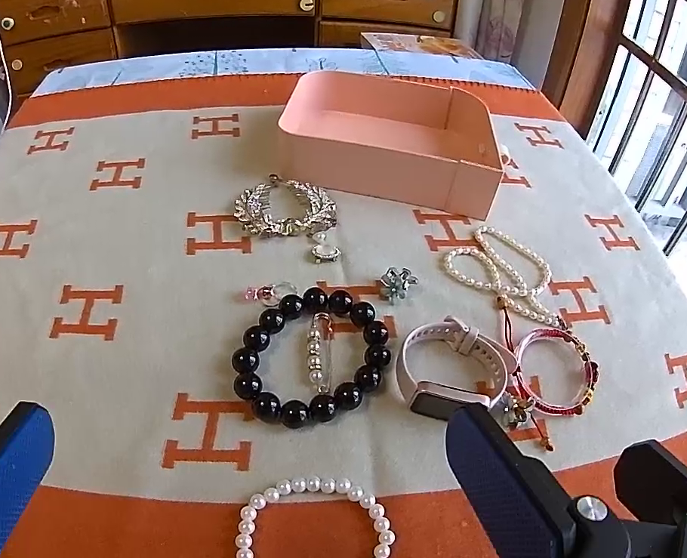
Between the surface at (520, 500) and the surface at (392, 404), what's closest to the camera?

The surface at (520, 500)

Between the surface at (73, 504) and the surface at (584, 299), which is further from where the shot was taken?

The surface at (584, 299)

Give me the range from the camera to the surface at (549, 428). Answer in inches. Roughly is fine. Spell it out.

Ten inches

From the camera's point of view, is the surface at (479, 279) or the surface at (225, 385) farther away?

The surface at (479, 279)

